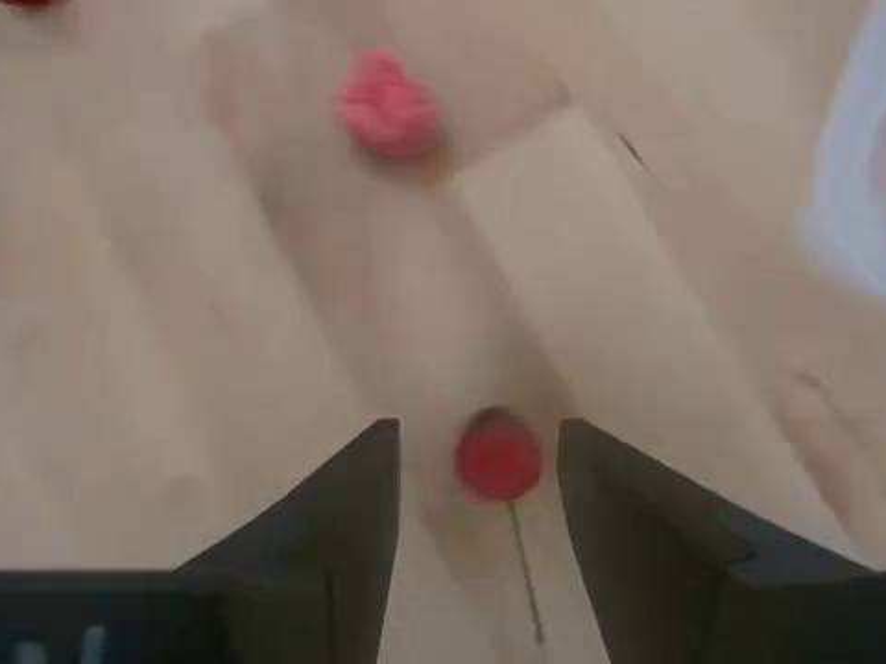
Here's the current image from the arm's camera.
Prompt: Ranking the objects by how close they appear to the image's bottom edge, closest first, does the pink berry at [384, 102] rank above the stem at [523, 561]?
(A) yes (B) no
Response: (B)

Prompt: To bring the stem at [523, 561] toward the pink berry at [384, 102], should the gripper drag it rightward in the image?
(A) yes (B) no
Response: (B)

